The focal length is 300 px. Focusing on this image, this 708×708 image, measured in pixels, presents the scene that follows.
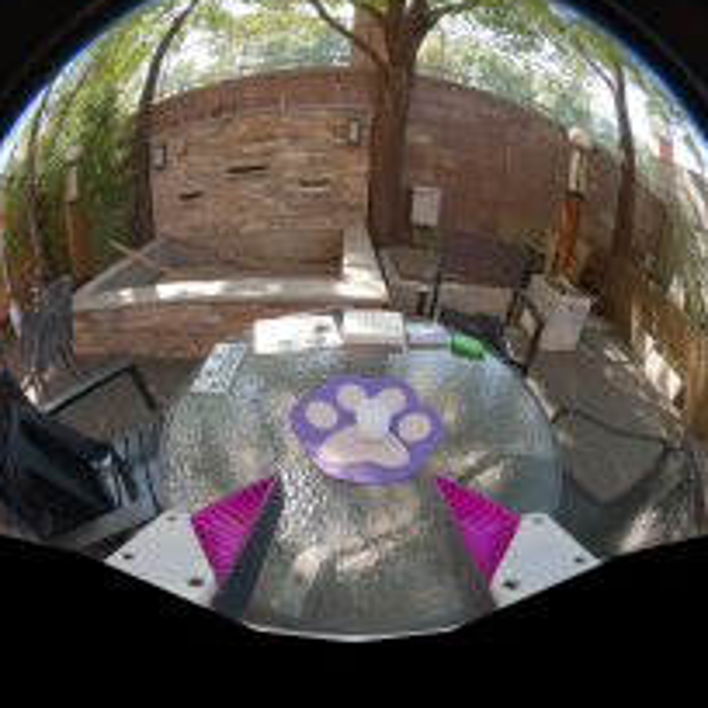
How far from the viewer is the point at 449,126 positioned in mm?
2633

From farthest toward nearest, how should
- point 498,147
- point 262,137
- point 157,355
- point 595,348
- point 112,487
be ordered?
point 498,147
point 262,137
point 595,348
point 157,355
point 112,487

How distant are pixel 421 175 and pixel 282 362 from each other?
3.277 meters

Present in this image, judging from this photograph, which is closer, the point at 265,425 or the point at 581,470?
the point at 265,425

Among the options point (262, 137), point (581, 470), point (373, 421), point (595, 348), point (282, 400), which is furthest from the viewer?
point (262, 137)

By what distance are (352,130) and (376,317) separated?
2.736 metres

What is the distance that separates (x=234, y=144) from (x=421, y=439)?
3.438 m

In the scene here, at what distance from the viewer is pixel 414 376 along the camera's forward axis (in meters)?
0.653

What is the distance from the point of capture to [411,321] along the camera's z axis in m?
0.838

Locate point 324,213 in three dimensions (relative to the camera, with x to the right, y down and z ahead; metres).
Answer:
(-0.320, -1.538, 3.060)

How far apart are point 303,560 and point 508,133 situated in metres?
4.279

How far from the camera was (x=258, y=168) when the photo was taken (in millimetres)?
2692

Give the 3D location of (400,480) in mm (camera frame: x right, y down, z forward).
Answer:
(73, 197, 441)

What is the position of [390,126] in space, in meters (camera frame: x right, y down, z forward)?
(0.359, -2.276, 2.370)

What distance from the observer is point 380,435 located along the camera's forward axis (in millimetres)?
494

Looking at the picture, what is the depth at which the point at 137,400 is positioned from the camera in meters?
1.489

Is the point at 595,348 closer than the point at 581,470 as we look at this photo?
No

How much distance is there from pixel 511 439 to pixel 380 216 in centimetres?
296.0

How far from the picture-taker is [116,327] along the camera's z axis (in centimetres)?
165.2

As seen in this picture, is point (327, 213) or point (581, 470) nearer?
point (581, 470)

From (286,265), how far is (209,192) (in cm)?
130.7

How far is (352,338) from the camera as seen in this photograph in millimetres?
737

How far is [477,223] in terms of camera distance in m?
3.337
